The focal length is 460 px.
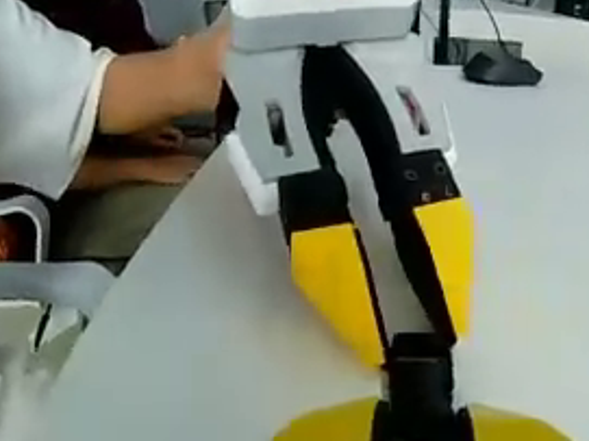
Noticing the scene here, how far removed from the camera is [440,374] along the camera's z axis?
12.8 centimetres

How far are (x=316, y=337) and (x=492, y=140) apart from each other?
0.252 metres

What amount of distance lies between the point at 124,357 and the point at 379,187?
121 mm

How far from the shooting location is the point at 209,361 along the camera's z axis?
0.159 meters

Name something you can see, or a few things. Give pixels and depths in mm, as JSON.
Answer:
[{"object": "buckle", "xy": [420, 379], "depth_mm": 129}]

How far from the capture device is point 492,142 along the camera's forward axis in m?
0.335

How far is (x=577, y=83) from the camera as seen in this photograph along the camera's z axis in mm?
517

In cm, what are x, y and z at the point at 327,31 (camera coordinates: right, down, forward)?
(1.0, -7.5, 17.2)

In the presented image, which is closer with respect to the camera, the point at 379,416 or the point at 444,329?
the point at 379,416

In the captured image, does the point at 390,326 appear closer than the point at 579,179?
Yes

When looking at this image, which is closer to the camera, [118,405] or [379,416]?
[379,416]

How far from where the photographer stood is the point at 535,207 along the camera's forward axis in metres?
0.239

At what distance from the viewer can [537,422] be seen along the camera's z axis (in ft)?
0.289

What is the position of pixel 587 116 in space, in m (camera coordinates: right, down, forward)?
(0.295, -0.110, 0.392)

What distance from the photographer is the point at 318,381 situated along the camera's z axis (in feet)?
0.486

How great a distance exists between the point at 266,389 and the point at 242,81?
0.373ft

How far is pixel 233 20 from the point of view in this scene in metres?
0.165
